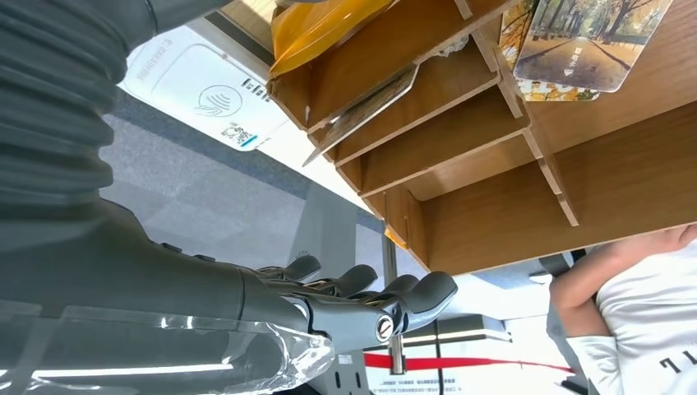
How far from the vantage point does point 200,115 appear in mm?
261

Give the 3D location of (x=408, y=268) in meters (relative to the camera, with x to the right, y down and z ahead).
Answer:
(0.555, 0.608, 3.224)

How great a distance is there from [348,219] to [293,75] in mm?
1369

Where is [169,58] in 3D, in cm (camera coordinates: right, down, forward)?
(-10.9, -8.8, 21.6)

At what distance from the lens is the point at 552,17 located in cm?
17.1

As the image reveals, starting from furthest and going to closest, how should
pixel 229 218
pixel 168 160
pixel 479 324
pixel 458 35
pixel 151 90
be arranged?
pixel 479 324
pixel 229 218
pixel 168 160
pixel 151 90
pixel 458 35

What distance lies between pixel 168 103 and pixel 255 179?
176.5 cm

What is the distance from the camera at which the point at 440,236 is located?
256mm

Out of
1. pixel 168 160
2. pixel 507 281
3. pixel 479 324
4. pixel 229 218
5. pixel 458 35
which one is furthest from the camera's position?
pixel 479 324

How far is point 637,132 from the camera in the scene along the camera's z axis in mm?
195

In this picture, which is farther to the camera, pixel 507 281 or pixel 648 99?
pixel 507 281

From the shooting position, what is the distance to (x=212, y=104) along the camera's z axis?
0.251 metres

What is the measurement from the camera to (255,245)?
110.51 inches

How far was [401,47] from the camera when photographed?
167 millimetres

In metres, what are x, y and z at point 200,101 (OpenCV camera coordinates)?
(-0.104, -0.071, 0.249)

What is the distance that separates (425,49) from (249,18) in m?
0.131

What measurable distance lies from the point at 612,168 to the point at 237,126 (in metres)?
0.249

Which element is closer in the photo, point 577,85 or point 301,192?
point 577,85

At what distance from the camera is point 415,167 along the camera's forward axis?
0.648 feet

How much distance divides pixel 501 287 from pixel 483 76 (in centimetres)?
434.4

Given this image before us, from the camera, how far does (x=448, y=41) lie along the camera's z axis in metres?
0.148

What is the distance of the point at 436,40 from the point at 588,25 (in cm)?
8.2

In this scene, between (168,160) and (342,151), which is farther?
(168,160)
